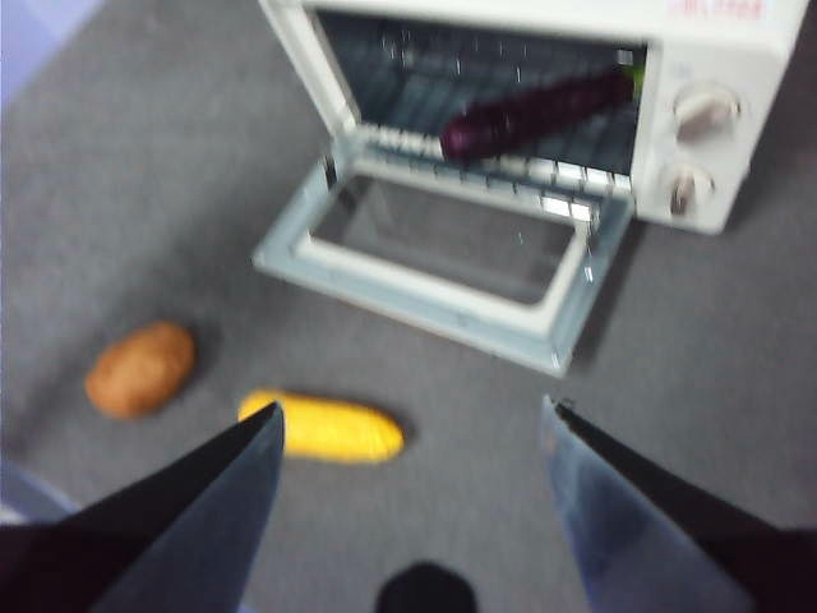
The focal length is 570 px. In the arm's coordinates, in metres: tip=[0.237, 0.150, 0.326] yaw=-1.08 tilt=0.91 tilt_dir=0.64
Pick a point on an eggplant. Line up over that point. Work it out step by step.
Eggplant: pixel (536, 114)
Where the gripper would land: (497, 566)
Offset right in the picture: about 0.055 m
Offset up in the picture: about 0.296 m
Picture right, in the arm's axes = (cos(yaw), sin(yaw)) = (cos(-1.08), sin(-1.08)) = (0.471, -0.882)
Picture up, in the arm's axes = (-sin(yaw), cos(yaw)) = (0.882, 0.471)
Move = offset right * picture right + offset up * picture up = 0.055 * (0.471, -0.882) + 0.296 * (0.882, 0.471) = (0.287, 0.091) m
Target = tip + move = (0.237, 0.150) + (0.287, 0.091) = (0.524, 0.241) m
Length of the move = sqrt(0.287^2 + 0.091^2) = 0.301 m
Lined up before moving (within 0.02 m)? 0.301 >= 0.02, so no
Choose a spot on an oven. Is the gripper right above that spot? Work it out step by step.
Oven: pixel (715, 77)
Where the gripper would land: (497, 566)
Offset right in the picture: about 0.149 m
Offset up in the picture: about 0.234 m
Picture right, in the arm's axes = (cos(yaw), sin(yaw)) = (cos(-1.08), sin(-1.08)) = (0.471, -0.882)
Picture up, in the arm's axes = (-sin(yaw), cos(yaw)) = (0.882, 0.471)
Move = offset right * picture right + offset up * picture up = 0.149 * (0.471, -0.882) + 0.234 * (0.882, 0.471) = (0.277, -0.021) m
Target = tip + move = (0.237, 0.150) + (0.277, -0.021) = (0.514, 0.129) m
Length of the move = sqrt(0.277^2 + (-0.021)^2) = 0.278 m
Lined up (within 0.02 m)? 0.278 >= 0.02, so no
